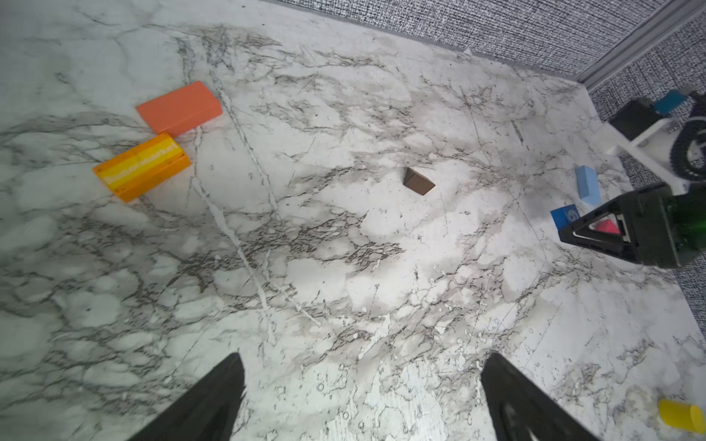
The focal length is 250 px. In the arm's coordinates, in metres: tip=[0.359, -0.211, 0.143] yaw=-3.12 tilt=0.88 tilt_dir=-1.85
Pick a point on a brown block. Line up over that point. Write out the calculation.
Brown block: pixel (418, 182)
Spot straight below the gripper: (306, 346)
Gap right in the image ≈ 0.114 m
Gap up in the image ≈ 0.163 m
Image right, in the arm's axes = (cos(yaw), sin(yaw)) = (cos(-3.12), sin(-3.12)) = (-1.000, -0.022)
Image up, in the arm's axes = (-sin(yaw), cos(yaw)) = (0.022, -1.000)
Move = gap right × image right + gap up × image up = 0.114 × (-1.000, -0.022) + 0.163 × (0.022, -1.000) = (-0.110, -0.166) m
Goal = tip + move = (0.359, -0.211) + (-0.110, -0.166) = (0.249, -0.377) m
Length of the move = √((-0.110)² + (-0.166)²) = 0.199 m
Lined up already (within 0.02 m)? 0.199 ≥ 0.02, so no
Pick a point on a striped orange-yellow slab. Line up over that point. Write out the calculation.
Striped orange-yellow slab: pixel (142, 166)
Spot straight below the gripper: (306, 346)
Gap right in the image ≈ -0.145 m
Gap up in the image ≈ 0.129 m
Image right, in the arm's axes = (cos(yaw), sin(yaw)) = (cos(-3.12), sin(-3.12)) = (-1.000, -0.022)
Image up, in the arm's axes = (-sin(yaw), cos(yaw)) = (0.022, -1.000)
Move = gap right × image right + gap up × image up = -0.145 × (-1.000, -0.022) + 0.129 × (0.022, -1.000) = (0.148, -0.126) m
Goal = tip + move = (0.359, -0.211) + (0.148, -0.126) = (0.507, -0.337) m
Length of the move = √(0.148² + (-0.126)²) = 0.194 m
Lined up already (within 0.02 m)? 0.194 ≥ 0.02, so no
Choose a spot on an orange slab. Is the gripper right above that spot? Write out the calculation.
Orange slab: pixel (179, 107)
Spot straight below the gripper: (306, 346)
Gap right in the image ≈ -0.132 m
Gap up in the image ≈ 0.190 m
Image right, in the arm's axes = (cos(yaw), sin(yaw)) = (cos(-3.12), sin(-3.12)) = (-1.000, -0.022)
Image up, in the arm's axes = (-sin(yaw), cos(yaw)) = (0.022, -1.000)
Move = gap right × image right + gap up × image up = -0.132 × (-1.000, -0.022) + 0.190 × (0.022, -1.000) = (0.136, -0.187) m
Goal = tip + move = (0.359, -0.211) + (0.136, -0.187) = (0.495, -0.398) m
Length of the move = √(0.136² + (-0.187)²) = 0.231 m
Lined up (within 0.02 m)? 0.231 ≥ 0.02, so no
